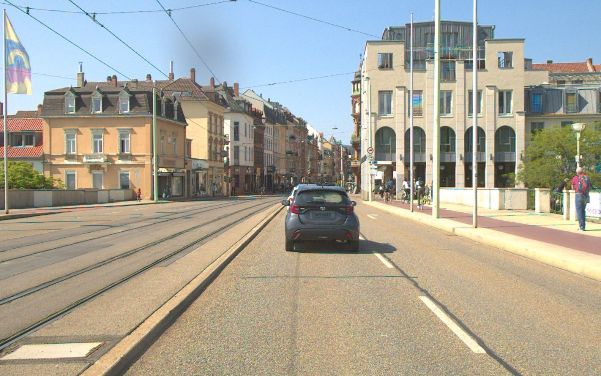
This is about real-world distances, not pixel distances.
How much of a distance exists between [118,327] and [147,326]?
11.4 inches

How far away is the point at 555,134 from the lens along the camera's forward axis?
172 ft

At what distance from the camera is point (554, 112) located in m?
58.5

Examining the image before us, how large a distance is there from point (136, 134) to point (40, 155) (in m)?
10.2

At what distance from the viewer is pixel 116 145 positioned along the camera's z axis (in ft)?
203

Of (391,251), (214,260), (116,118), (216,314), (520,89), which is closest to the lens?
(216,314)

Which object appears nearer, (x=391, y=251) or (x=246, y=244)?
(x=391, y=251)

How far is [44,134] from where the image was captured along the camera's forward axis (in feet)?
207

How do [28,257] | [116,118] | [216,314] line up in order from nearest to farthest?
[216,314] → [28,257] → [116,118]

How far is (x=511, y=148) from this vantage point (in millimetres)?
58336

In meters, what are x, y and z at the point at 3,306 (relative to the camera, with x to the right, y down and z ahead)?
(-3.70, 1.41, 7.77)

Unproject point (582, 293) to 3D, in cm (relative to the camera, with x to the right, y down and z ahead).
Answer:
(416, 148, 894)

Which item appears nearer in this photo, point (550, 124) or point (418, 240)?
point (418, 240)

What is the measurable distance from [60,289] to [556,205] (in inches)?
1067

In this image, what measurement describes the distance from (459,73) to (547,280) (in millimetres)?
50799

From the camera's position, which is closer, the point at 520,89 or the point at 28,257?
the point at 28,257

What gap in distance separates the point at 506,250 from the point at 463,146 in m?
44.8

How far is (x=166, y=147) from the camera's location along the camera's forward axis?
66124 millimetres

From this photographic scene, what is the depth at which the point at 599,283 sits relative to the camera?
9.87 m

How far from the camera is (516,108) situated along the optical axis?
5788 cm

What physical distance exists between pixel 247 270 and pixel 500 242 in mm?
7594

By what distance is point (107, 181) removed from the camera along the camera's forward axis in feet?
204

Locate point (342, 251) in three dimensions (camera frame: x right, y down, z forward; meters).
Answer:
(0.99, 1.43, 14.36)
